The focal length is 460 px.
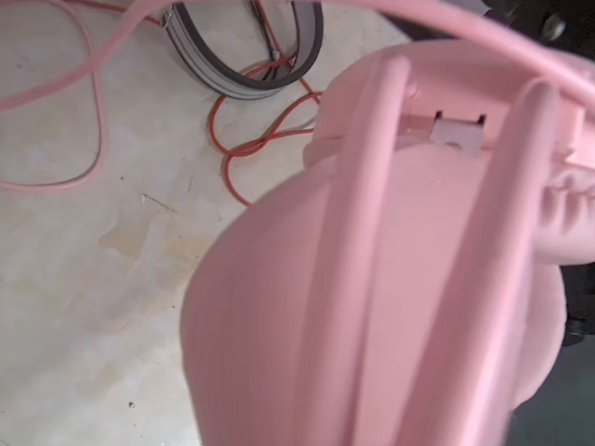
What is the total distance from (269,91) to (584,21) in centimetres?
30.1

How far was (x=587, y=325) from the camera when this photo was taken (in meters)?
0.411

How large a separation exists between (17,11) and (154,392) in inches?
11.02

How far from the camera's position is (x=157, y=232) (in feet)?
1.164

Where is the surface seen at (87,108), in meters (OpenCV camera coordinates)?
(-0.161, -0.080, 0.350)

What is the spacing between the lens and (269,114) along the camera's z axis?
1.471 feet

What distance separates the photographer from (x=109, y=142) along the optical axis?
35.2cm

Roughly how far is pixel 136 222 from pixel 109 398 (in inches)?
4.82

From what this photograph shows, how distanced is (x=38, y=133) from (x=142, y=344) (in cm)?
16.0

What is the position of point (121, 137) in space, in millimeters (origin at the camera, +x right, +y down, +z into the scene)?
(-139, -61, 359)

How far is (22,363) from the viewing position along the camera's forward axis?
28.0 centimetres

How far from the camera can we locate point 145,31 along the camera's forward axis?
0.397 meters

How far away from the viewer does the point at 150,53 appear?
0.393 m

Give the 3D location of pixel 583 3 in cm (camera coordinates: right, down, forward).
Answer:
(7.8, -5.6, 13.4)

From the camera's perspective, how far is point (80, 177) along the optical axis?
0.332 meters

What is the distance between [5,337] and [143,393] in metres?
0.097

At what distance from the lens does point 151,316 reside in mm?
335

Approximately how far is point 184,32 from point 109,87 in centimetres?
7.2
